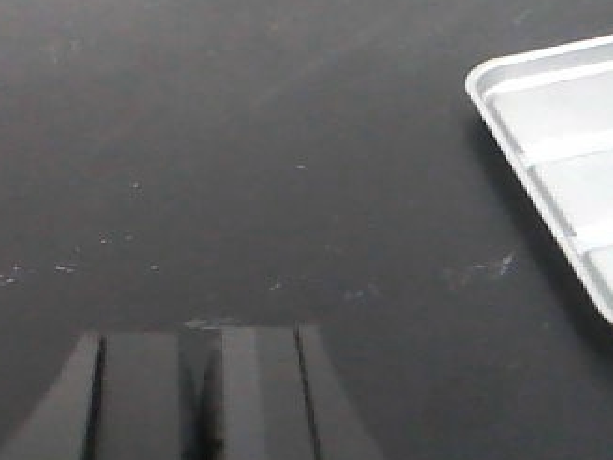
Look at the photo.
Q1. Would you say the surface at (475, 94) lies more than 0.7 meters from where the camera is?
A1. No

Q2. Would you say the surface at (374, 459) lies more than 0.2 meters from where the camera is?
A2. No

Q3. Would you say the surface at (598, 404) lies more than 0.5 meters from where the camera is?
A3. No

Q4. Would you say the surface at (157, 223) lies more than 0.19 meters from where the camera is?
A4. Yes

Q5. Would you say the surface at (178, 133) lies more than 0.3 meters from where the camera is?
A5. Yes

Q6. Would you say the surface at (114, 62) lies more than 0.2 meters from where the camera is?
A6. Yes

